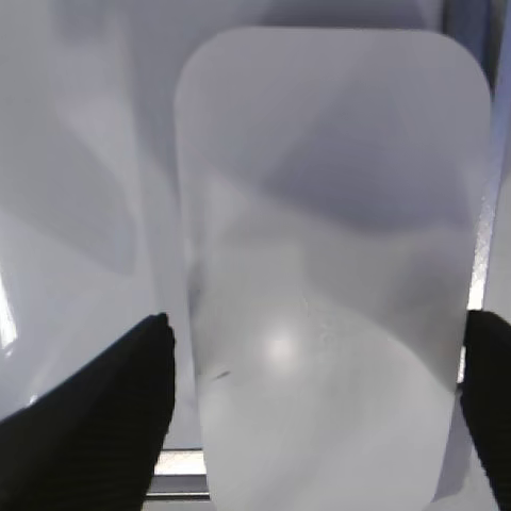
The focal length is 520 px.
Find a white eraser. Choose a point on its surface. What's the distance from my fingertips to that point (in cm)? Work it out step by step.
Where the fingertips would meet: at (316, 345), depth ≈ 12.1 cm
White eraser: at (330, 213), depth ≈ 10.7 cm
Ahead = object depth − fingertip depth = 10.7 − 12.1 = -1.4 cm
Right of the fingertips ≈ 0.3 cm
Down from the fingertips ≈ -3.0 cm
Distance = √(ahead² + right² + down²) = √((-1.4)² + 0.3² + (-3.0)²) = 3.3 cm
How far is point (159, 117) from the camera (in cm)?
13.8
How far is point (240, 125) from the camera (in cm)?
10.4
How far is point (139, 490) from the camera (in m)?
0.100
